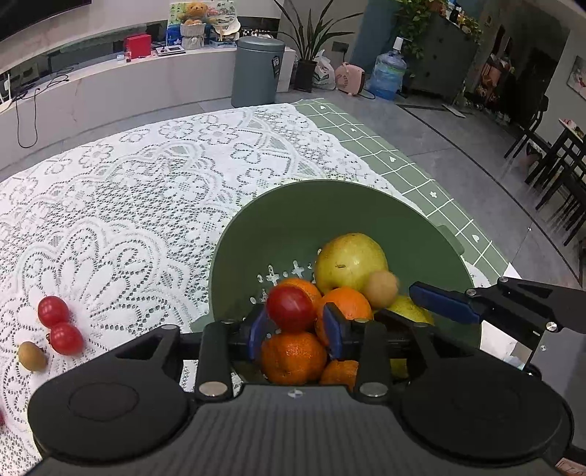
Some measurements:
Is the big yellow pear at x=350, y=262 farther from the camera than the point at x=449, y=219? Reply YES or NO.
NO
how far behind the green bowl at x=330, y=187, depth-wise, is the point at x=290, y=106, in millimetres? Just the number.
274
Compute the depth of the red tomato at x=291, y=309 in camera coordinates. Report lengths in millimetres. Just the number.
168
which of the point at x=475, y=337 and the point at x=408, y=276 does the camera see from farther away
point at x=408, y=276
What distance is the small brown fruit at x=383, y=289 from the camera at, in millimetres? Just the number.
183
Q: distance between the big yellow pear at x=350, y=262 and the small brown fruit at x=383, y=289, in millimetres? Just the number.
35
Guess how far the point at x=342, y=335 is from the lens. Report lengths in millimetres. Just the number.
104
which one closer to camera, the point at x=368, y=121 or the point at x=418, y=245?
point at x=418, y=245
